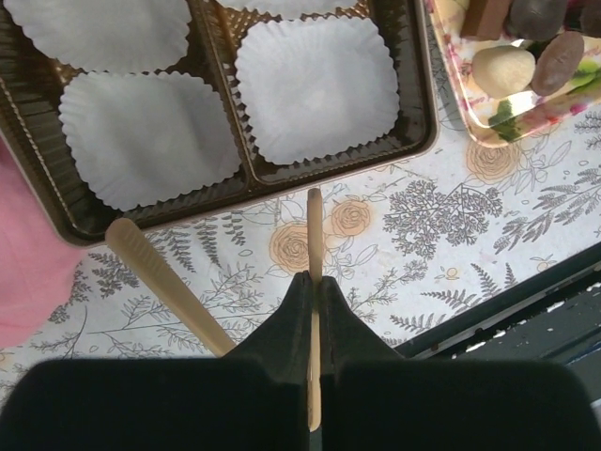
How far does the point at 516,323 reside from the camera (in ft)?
1.03

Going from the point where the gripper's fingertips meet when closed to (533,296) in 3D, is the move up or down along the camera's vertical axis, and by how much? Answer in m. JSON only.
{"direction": "down", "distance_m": 0.036}

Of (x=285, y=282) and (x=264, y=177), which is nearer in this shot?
(x=264, y=177)

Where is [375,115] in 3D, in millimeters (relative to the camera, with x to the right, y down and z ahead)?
(46, -67, 243)

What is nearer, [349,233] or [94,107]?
[94,107]

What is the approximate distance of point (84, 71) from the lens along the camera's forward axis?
21.7 centimetres

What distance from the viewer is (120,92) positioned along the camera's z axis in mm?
229

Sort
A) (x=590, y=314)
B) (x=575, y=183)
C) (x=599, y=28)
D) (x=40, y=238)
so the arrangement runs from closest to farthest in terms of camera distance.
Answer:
1. (x=40, y=238)
2. (x=599, y=28)
3. (x=575, y=183)
4. (x=590, y=314)

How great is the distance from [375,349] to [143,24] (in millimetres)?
221

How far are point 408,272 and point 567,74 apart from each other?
161 mm

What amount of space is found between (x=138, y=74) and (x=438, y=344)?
284mm

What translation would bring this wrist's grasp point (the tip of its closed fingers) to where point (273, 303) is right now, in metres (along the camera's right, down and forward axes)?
(-0.026, 0.036, 0.144)

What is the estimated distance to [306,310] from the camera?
0.10 metres

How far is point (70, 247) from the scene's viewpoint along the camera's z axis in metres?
0.21

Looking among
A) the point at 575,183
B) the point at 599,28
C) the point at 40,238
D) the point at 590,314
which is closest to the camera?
the point at 40,238

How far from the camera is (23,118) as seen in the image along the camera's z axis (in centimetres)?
19.6

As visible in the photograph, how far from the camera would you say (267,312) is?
295 mm

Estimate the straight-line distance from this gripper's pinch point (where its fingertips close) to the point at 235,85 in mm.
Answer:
126

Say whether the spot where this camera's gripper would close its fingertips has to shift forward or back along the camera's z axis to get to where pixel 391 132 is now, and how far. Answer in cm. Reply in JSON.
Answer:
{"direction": "forward", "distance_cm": 8.6}

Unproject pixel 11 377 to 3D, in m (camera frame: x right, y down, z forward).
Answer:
(-0.207, 0.109, 0.299)

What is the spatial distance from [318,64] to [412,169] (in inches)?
3.57

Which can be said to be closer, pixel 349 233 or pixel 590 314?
pixel 349 233

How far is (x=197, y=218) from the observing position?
8.19 inches

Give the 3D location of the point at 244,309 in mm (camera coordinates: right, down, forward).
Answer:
(-40, 61, 293)

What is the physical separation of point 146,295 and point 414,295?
19.3cm

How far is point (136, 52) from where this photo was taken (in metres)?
0.22

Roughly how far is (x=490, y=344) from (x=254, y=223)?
0.707 ft
